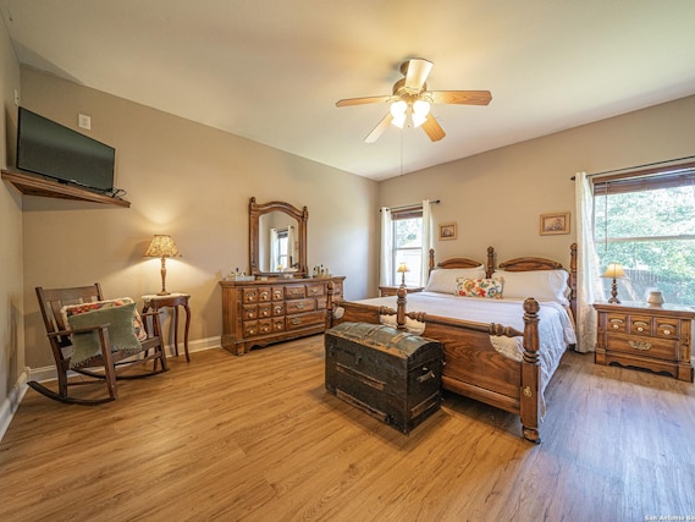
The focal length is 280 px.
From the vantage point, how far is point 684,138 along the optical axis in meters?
2.74

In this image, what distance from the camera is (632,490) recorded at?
1.31m

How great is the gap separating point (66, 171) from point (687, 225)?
5992 millimetres

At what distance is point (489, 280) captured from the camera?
3632 millimetres

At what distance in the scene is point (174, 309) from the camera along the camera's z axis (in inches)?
128

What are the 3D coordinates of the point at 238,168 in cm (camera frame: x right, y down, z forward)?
(-146, -126, 386)

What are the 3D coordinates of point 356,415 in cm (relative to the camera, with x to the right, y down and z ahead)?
(7, 112, 204)

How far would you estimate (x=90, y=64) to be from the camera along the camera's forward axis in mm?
2507

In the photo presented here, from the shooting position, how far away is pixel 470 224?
14.3ft

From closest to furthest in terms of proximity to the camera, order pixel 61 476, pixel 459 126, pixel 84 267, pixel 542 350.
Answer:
1. pixel 61 476
2. pixel 542 350
3. pixel 84 267
4. pixel 459 126

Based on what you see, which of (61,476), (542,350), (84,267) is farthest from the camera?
(84,267)

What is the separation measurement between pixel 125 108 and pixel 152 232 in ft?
4.32

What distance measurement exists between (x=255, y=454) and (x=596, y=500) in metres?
1.75

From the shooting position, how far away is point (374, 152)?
4310mm

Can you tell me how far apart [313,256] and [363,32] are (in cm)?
319

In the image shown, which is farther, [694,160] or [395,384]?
[694,160]

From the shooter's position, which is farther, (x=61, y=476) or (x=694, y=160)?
(x=694, y=160)

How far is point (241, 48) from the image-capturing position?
2.25 metres

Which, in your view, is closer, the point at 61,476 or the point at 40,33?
the point at 61,476

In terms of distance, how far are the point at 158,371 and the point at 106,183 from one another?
6.20ft

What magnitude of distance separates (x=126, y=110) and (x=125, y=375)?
2694 mm

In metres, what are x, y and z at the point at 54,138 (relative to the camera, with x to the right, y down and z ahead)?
(-2.38, -1.00, 2.38)

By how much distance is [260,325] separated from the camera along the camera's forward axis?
358cm
